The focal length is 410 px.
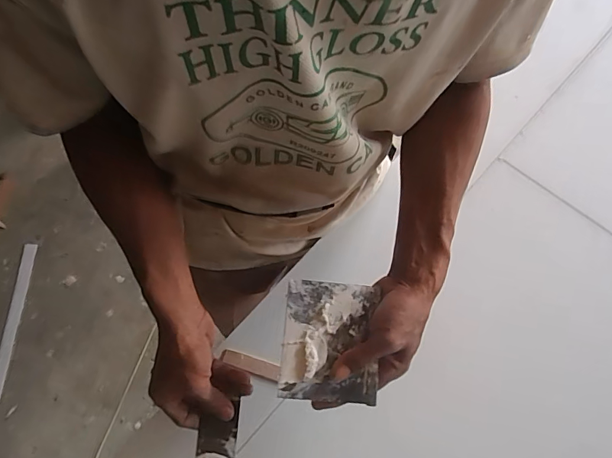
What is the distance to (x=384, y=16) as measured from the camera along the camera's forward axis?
26.7 centimetres

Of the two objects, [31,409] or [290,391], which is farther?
[31,409]

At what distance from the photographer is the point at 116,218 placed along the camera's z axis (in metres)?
0.41

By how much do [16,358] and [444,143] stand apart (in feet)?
5.03

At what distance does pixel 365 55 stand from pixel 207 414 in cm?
40.2

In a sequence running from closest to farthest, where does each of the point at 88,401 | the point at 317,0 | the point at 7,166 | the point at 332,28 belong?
the point at 317,0 < the point at 332,28 < the point at 88,401 < the point at 7,166

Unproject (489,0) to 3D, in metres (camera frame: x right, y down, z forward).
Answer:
(0.135, -0.169, 0.313)

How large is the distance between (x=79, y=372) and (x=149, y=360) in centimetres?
26.0

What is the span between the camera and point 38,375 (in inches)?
53.14

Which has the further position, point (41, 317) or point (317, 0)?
point (41, 317)

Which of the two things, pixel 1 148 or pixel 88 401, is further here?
pixel 1 148

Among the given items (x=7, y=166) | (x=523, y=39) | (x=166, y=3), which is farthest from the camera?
(x=7, y=166)

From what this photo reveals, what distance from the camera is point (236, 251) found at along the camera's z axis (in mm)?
570

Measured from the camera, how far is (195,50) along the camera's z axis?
254 mm

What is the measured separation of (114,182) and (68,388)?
123.9cm

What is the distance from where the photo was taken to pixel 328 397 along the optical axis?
416 mm

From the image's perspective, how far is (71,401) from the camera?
1.32 metres

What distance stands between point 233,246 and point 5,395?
1279 mm

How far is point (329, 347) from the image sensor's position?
1.392 ft

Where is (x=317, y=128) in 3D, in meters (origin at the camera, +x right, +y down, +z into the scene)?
(0.009, -0.080, 0.330)

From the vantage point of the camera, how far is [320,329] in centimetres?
42.7

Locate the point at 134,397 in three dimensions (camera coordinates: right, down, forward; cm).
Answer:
(-53.6, 52.8, 127.1)

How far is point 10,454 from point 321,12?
1636 mm
